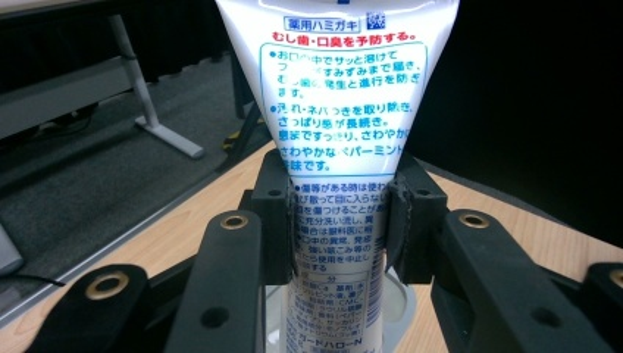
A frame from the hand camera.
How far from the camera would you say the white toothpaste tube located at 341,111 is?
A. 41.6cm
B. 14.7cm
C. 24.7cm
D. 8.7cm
D

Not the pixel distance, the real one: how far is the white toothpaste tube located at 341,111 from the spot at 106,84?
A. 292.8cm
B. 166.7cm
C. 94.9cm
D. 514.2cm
B

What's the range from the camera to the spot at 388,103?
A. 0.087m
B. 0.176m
A

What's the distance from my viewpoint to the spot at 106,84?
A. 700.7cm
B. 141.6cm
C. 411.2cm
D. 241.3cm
B

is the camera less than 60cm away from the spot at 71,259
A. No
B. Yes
A

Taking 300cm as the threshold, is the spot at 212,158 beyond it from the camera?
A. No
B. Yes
A

